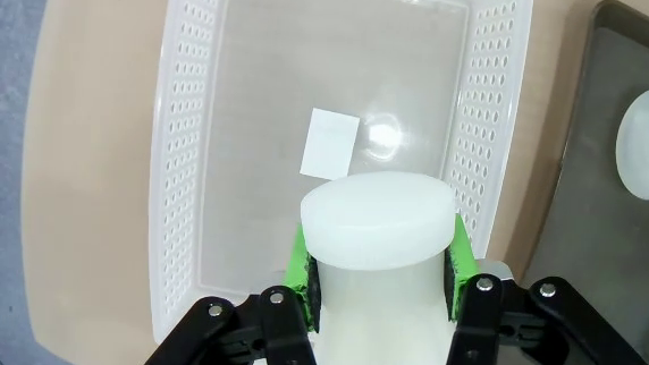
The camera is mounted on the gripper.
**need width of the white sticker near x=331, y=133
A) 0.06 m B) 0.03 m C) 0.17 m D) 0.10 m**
B

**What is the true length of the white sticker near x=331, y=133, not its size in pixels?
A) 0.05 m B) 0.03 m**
A

